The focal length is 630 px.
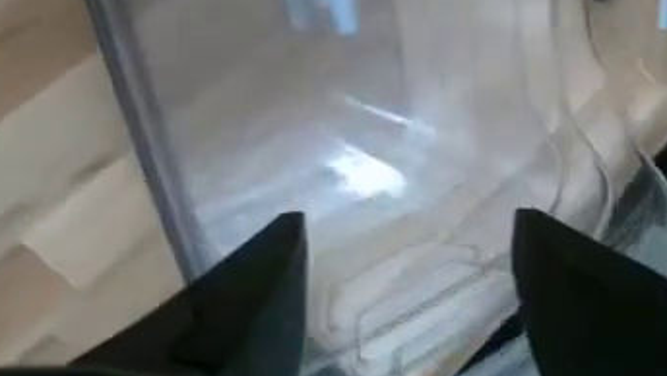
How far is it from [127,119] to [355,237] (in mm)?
148

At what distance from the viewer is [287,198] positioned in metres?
0.336

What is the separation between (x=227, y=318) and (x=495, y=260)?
0.387m

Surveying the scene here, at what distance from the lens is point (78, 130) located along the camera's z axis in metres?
0.273

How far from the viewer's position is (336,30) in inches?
12.56

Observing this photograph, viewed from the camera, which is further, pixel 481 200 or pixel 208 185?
pixel 481 200

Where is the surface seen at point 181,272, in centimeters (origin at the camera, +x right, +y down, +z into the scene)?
(-7.5, 4.1, 31.9)

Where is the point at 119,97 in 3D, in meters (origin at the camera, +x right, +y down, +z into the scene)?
(-0.094, -0.040, 0.277)

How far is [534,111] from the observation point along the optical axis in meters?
0.410

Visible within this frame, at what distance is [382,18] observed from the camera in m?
0.330

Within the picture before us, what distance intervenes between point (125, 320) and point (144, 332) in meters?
0.264

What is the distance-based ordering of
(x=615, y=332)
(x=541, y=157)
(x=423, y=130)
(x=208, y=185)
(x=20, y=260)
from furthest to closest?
(x=541, y=157) > (x=423, y=130) > (x=208, y=185) > (x=20, y=260) > (x=615, y=332)

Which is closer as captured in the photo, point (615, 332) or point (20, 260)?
point (615, 332)

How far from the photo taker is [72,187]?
279 millimetres

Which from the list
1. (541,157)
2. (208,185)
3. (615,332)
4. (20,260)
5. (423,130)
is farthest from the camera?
(541,157)

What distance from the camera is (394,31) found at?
1.104ft

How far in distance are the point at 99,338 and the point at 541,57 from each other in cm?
30.5

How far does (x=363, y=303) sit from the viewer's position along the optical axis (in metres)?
0.386

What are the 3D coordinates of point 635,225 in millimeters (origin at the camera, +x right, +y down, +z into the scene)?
(241, 30, 495)

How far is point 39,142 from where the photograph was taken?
26.6 cm

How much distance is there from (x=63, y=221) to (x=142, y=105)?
0.202ft

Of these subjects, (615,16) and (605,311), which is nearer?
(605,311)

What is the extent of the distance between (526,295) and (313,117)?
23.9 cm
